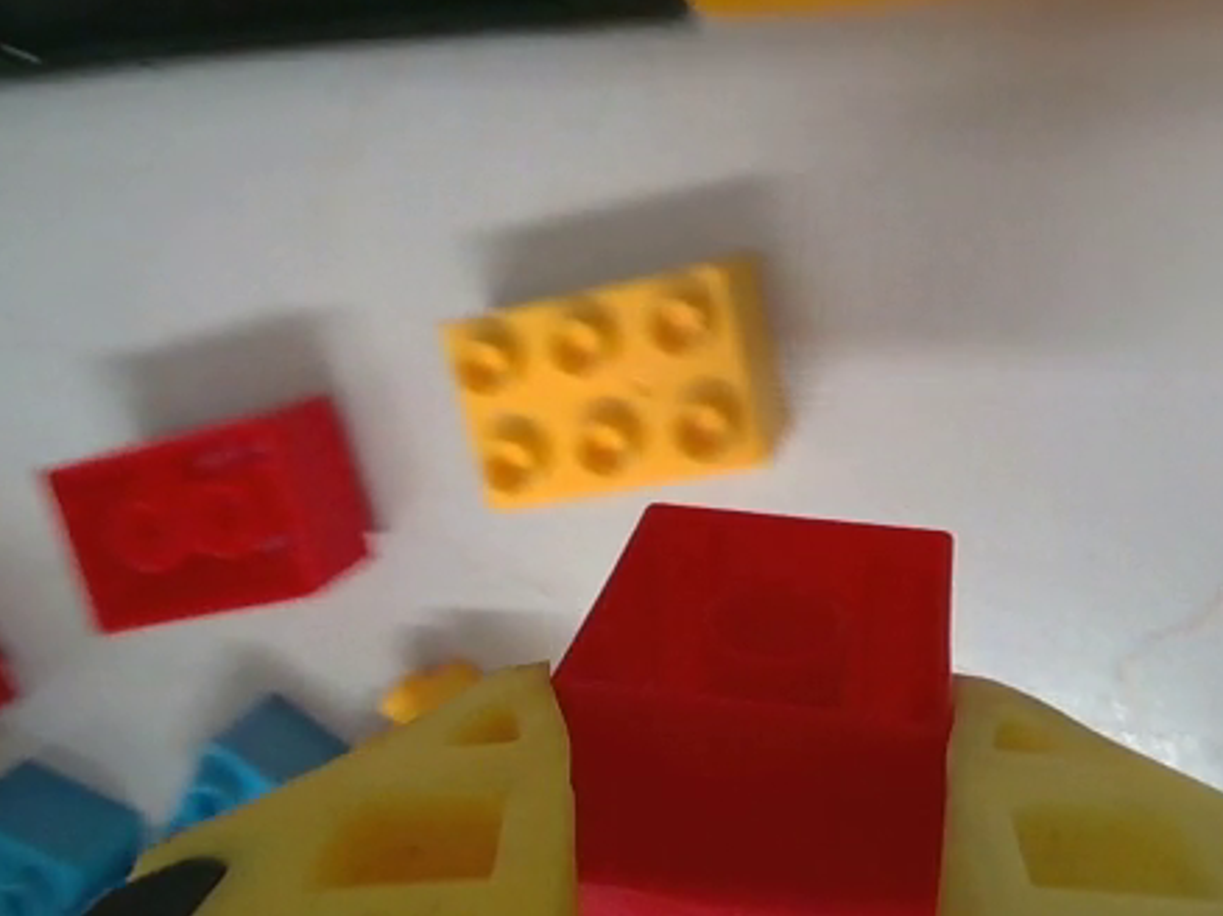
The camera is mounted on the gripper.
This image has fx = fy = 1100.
If the red block at pixel 208,512 were picked up and set down at the yellow-orange six-stud brick at pixel 607,381, it would have traveled across the image to the right.
Horizontal move in the image needed to bring the red brick at pixel 752,646 to the red block at pixel 208,512: left.
Compared with the yellow-orange six-stud brick at pixel 607,381, the red brick at pixel 752,646 is, in distance from the camera, closer.
The red brick at pixel 752,646 is the target; the vertical direction the yellow-orange six-stud brick at pixel 607,381 needs to travel in the image is down.
the depth move for the red brick at pixel 752,646 to reach the red block at pixel 208,512, relative to the camera, is farther
